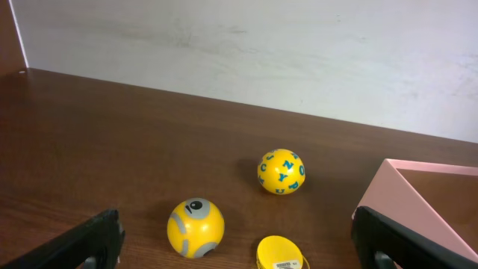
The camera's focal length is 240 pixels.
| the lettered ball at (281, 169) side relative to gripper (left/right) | right |
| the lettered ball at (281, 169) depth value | 31.9 cm |
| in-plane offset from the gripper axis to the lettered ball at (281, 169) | right: 5.4 cm; down: 10.8 cm |
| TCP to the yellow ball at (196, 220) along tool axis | 9.8 cm |
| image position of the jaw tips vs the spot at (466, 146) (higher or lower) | lower |
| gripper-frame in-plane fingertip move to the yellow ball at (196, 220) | left: 4.0 cm; down: 10.0 cm |
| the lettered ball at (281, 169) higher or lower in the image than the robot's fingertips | higher |
